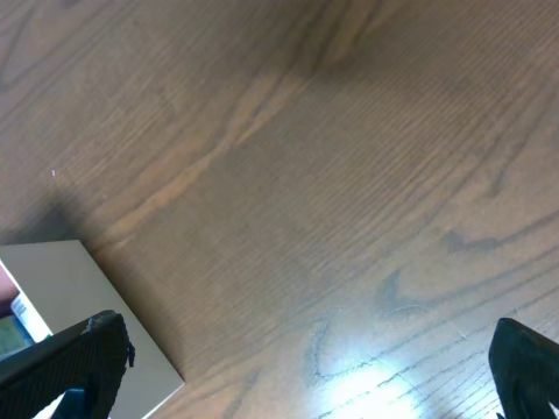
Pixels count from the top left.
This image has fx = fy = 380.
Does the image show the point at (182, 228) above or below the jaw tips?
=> above
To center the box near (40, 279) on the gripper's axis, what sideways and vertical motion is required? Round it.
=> 0.23 meters to the left; 0.12 meters down
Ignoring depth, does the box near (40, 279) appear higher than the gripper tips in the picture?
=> yes
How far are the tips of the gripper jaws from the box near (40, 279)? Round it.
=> 0.32 meters
